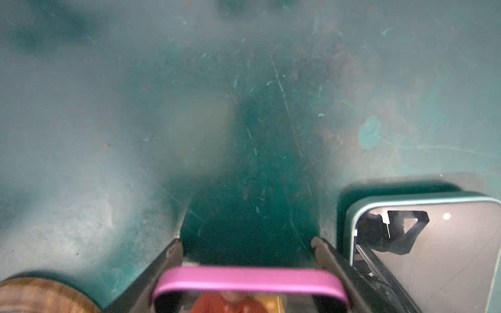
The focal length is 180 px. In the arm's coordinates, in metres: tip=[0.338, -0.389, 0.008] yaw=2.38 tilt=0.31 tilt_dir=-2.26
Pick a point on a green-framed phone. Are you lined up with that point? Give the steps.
Green-framed phone: at (434, 257)
Where the gripper would land: (246, 248)
Gap right in the picture ≈ 0.099 m
Gap up in the picture ≈ -0.002 m
Picture right, in the arm's axes = (cos(yaw), sin(yaw)) = (cos(2.38), sin(2.38)) = (-0.724, 0.690)
Picture up, in the arm's axes = (-sin(yaw), cos(yaw)) = (-0.690, -0.724)
Move = gap right × picture right + gap up × picture up = 0.099 × (-0.724, 0.690) + (-0.002) × (-0.690, -0.724) = (-0.070, 0.070) m
Target = tip + move = (0.338, -0.389) + (-0.070, 0.070) = (0.268, -0.319) m
Distance to move = √((-0.070)² + 0.070²) = 0.099 m
Lined up (within 0.02 m)? 0.099 ≥ 0.02, so no
